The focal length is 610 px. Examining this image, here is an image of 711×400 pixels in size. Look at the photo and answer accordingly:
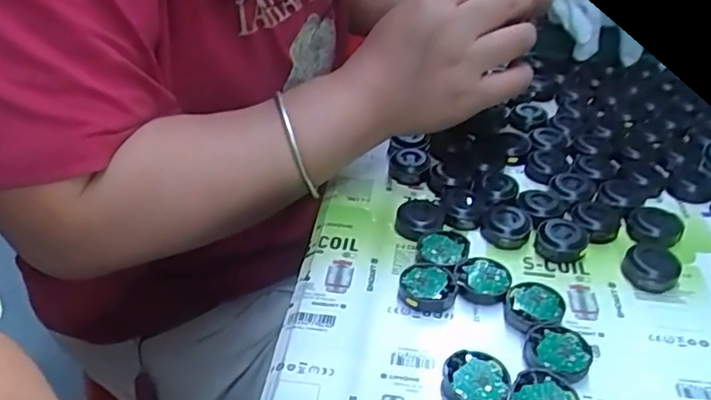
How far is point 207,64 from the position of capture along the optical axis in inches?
18.11

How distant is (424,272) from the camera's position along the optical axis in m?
0.340

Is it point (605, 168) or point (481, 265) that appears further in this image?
point (605, 168)

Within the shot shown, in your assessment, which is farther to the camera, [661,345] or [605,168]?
[605,168]

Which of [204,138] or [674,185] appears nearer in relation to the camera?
[204,138]

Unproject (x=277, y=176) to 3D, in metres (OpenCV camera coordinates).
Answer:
(-0.049, -0.015, 0.381)

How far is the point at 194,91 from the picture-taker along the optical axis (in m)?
0.485

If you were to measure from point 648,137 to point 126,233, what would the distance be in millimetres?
378

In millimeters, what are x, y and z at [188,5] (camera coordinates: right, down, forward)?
(-115, -134, 419)

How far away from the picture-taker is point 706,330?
31.9 centimetres

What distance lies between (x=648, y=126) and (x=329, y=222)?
26.6 centimetres

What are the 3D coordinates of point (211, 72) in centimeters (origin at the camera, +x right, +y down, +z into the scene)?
(-11.0, -9.7, 46.5)

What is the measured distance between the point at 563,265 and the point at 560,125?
15.4cm

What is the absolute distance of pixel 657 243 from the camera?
364mm

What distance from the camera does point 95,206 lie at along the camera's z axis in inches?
13.99

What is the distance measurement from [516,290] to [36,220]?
27.8 cm

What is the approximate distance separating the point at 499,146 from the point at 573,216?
0.087 meters

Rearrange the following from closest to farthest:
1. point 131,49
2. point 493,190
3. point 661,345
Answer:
point 661,345 → point 131,49 → point 493,190

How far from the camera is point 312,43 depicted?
1.771 ft

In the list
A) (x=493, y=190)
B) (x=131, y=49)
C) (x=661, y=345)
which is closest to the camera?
(x=661, y=345)

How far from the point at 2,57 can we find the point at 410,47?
0.740 feet

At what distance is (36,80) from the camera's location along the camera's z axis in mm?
318

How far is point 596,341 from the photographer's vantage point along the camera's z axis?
0.314 m
